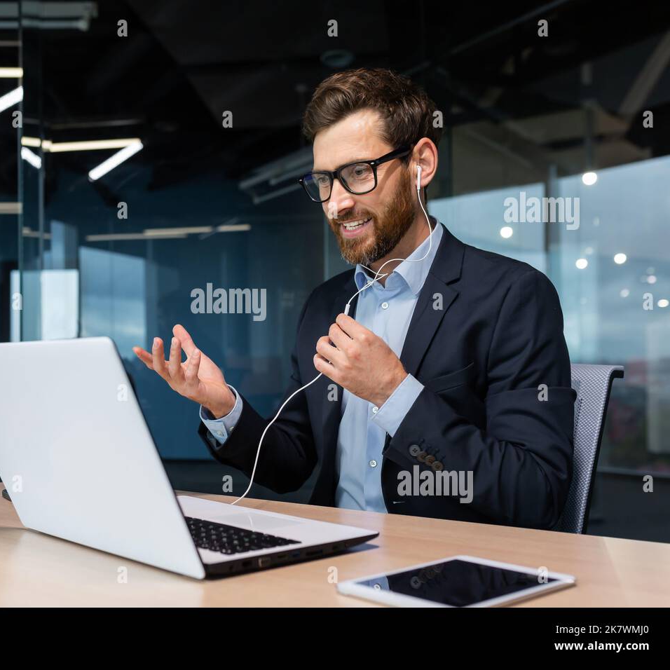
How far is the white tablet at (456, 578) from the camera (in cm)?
83.3
